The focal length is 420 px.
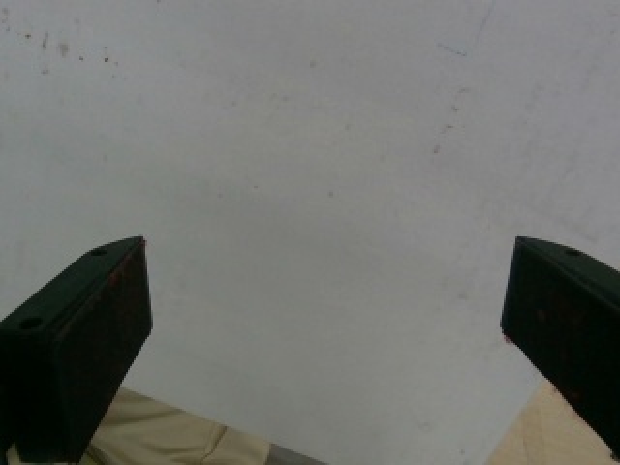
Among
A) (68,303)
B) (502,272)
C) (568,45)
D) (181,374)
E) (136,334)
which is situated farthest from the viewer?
(181,374)

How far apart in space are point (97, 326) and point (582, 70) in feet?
0.753

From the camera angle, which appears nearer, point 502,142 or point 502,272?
point 502,142

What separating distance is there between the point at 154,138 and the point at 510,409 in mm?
259

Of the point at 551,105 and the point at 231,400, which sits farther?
the point at 231,400

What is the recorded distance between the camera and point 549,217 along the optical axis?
8.82 inches

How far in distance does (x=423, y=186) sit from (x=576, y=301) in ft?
0.488

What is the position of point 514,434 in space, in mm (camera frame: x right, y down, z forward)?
(131, 130, 276)

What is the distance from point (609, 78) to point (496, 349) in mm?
150

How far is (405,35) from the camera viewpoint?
200mm

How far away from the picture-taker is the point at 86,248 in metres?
0.238

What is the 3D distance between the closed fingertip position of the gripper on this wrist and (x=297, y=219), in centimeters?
11.6

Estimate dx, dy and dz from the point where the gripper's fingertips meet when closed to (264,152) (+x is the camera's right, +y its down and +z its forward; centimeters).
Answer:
(-2.6, -4.8, 10.5)

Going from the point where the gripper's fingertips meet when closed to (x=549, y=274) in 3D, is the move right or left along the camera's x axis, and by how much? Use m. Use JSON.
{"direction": "right", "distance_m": 0.044}

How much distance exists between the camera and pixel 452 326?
0.801 ft

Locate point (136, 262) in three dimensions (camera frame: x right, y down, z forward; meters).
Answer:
(-0.036, 0.006, 0.086)

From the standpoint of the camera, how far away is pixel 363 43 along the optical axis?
0.201 m

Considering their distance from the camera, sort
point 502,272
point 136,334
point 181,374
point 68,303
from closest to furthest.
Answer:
point 68,303 → point 136,334 → point 502,272 → point 181,374

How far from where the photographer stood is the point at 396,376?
255mm

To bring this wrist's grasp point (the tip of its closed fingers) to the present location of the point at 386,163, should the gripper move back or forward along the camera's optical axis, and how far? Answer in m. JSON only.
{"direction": "forward", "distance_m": 0.105}

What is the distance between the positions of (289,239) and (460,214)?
91 millimetres

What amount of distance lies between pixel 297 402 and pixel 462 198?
0.156m

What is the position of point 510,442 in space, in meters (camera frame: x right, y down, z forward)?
(0.129, 0.136, 0.278)

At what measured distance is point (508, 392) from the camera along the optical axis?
25.6 cm

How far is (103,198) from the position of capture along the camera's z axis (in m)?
0.228

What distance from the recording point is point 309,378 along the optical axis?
258 millimetres

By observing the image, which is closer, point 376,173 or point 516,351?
point 376,173
